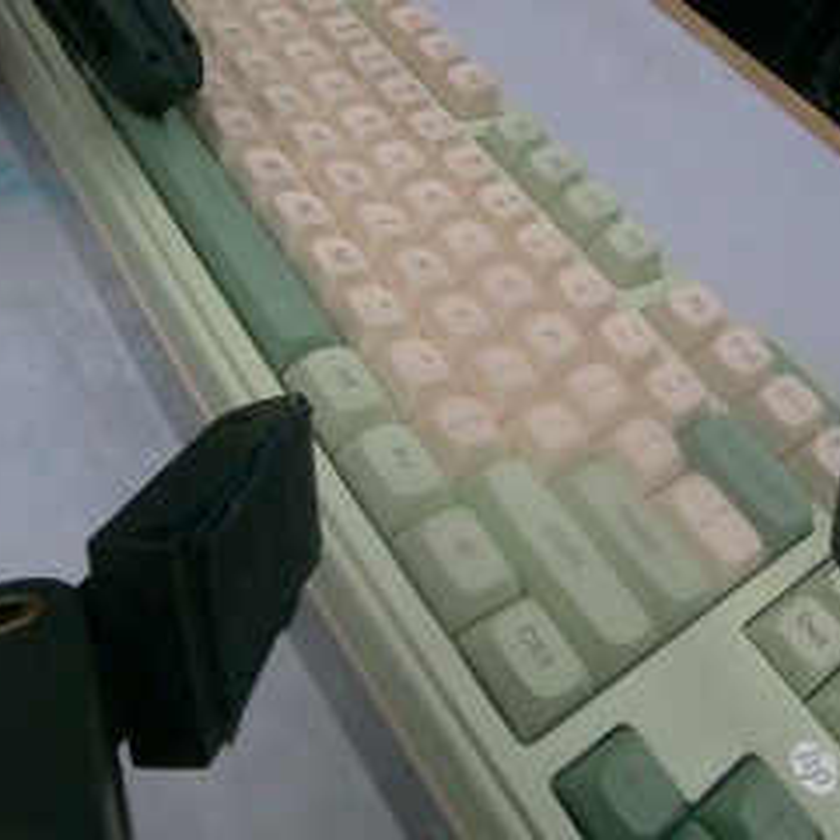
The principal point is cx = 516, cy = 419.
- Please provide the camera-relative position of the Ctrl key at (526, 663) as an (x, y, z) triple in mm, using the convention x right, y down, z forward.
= (2, 45, 139)
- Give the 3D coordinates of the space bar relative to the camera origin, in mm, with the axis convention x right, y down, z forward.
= (-51, -21, 171)
